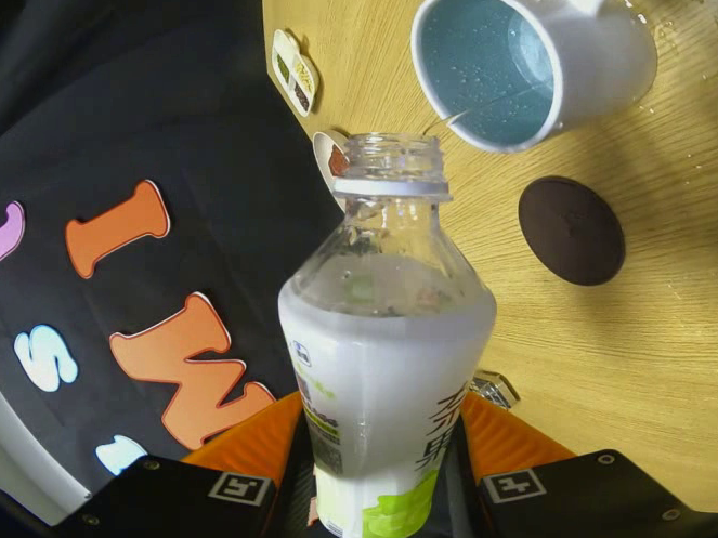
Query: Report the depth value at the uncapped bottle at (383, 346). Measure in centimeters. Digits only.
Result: 7.9
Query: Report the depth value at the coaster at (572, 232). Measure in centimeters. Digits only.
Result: 24.1
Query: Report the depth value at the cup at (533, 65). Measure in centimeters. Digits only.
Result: 14.6
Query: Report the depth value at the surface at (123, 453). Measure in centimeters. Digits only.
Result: 61.7
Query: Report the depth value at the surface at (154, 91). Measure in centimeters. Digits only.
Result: 68.2
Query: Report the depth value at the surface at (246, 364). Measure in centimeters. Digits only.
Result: 67.6
